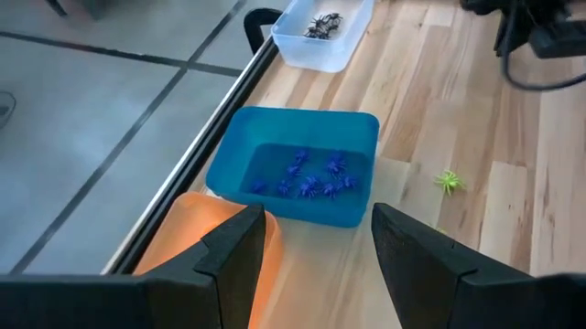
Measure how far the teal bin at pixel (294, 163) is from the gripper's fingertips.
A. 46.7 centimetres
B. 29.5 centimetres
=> B. 29.5 centimetres
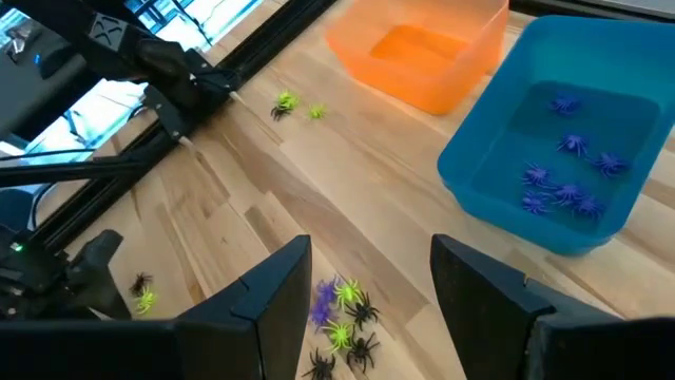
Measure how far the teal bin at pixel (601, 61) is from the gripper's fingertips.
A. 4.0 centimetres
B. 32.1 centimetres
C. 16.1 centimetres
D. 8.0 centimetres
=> B. 32.1 centimetres
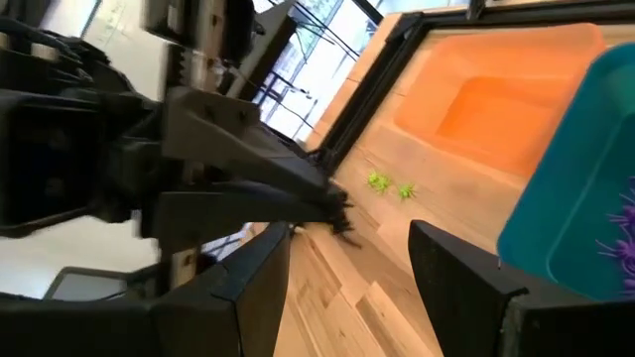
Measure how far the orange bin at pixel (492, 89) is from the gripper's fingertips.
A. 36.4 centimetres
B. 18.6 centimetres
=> A. 36.4 centimetres
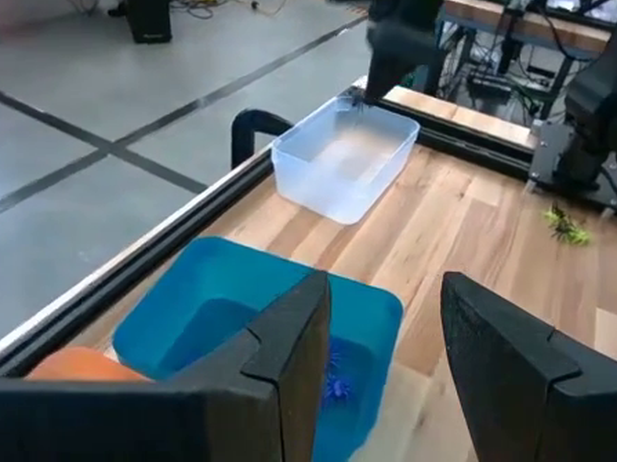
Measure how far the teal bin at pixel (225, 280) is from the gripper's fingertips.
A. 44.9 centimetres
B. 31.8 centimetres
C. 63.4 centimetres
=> B. 31.8 centimetres
